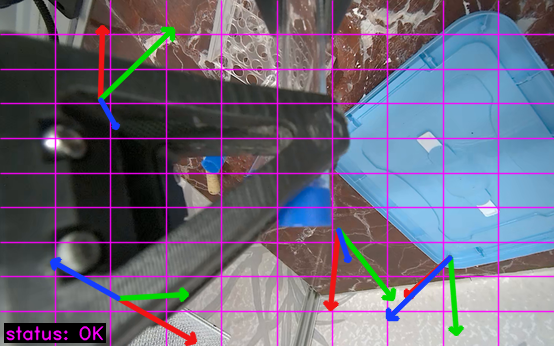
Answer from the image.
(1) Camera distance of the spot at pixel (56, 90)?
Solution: Around 2.3in.
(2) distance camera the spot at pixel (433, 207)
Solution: It's 14.8in away.
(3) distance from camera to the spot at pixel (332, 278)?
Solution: It's about 24.7in away.
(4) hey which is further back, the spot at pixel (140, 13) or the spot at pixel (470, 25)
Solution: The spot at pixel (140, 13) is farther.
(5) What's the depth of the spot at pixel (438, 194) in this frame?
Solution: Maybe 14.0in.
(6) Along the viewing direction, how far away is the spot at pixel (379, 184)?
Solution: It's roughly 15.1in from the lens.
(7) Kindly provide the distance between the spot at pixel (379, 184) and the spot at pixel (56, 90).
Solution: Straight line: 15.2in.
